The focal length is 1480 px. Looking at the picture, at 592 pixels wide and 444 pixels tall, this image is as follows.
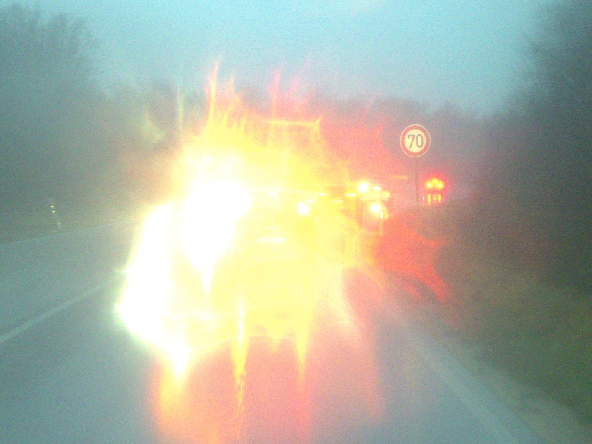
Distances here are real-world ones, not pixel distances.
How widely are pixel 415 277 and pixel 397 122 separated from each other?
3.57 meters

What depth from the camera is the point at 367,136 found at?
34385 millimetres

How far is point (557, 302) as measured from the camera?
1794cm

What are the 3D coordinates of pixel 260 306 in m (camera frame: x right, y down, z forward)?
(-0.63, 1.49, 26.16)

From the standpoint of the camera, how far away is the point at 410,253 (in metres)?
34.1

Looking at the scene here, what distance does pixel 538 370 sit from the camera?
1236 centimetres

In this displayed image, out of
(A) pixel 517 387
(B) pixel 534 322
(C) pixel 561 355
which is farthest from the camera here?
(B) pixel 534 322

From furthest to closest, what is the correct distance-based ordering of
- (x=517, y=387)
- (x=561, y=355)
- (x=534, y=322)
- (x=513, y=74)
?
(x=513, y=74) > (x=534, y=322) > (x=561, y=355) > (x=517, y=387)

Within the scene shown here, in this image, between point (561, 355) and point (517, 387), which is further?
point (561, 355)

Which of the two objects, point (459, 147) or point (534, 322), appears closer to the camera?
point (534, 322)

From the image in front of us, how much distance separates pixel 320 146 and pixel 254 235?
27.5ft

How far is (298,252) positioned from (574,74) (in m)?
14.4

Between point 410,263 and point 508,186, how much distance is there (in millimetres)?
2830

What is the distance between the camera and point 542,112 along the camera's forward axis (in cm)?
3375

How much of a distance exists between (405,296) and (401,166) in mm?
2971

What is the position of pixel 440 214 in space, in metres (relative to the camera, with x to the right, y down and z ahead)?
(3.32, -0.16, 34.18)

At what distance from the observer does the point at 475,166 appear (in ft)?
111

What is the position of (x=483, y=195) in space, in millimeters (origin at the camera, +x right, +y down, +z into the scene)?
(4302, -607, 33962)

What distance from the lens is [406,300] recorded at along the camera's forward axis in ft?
112

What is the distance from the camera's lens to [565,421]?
9.85 metres

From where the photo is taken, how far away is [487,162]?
34031mm

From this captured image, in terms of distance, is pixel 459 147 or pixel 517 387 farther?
pixel 459 147

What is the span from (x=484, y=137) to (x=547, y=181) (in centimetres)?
175
